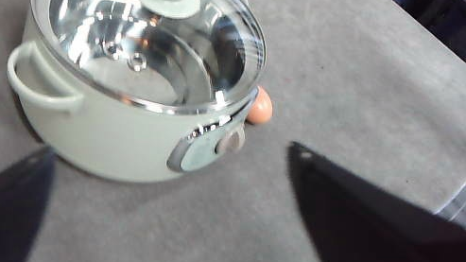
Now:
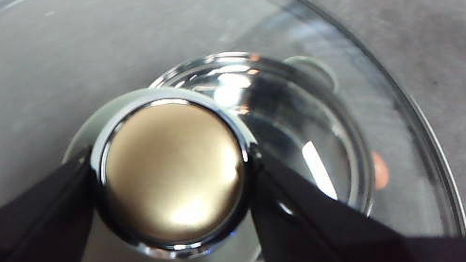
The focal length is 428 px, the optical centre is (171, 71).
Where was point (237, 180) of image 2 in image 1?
moved
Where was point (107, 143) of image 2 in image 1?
moved
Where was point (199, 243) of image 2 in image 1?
moved
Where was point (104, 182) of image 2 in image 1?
moved
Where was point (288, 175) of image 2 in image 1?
on the gripper
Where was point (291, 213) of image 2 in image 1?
on the gripper
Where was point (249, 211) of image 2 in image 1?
on the gripper
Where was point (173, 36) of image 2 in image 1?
out of view
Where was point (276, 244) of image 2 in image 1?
on the gripper
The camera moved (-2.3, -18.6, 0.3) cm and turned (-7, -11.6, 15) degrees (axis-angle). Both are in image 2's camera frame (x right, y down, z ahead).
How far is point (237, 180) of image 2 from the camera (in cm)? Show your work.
Same point in image 1: it moved, so can't triangulate
Depth by eye ≈ 11.1 cm
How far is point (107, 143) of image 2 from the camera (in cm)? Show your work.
Same point in image 1: it moved, so can't triangulate
Depth by eye ≈ 11.4 cm
